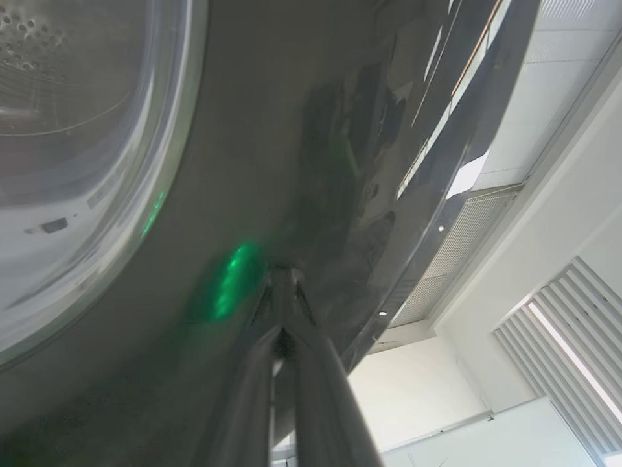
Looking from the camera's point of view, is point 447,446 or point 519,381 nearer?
point 447,446

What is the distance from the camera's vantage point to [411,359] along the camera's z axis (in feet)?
8.318

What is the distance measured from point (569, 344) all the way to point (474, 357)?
69.1 cm

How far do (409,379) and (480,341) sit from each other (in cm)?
59.5

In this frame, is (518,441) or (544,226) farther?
(544,226)

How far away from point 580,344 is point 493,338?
564mm

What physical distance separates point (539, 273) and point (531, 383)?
73.8 centimetres

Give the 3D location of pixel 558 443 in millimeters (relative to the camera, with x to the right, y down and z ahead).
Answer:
(992, 841, 1327)

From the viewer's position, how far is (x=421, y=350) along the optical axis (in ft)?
8.505

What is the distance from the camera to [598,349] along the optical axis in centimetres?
179.8

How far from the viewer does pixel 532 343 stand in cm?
213.7

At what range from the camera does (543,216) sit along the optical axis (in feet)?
6.213

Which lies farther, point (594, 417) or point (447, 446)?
point (594, 417)

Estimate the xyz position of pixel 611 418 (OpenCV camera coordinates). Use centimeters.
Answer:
(157.2, 96.8, 172.6)

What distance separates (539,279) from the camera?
6.634 ft

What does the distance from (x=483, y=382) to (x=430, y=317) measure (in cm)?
59.9

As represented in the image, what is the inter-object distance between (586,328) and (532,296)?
1.061 ft

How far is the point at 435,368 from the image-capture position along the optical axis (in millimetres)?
2502

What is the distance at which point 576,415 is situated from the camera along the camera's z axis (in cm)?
188.8

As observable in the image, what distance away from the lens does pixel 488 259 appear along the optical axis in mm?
2207

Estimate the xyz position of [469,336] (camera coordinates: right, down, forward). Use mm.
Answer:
(1194, 784, 2532)
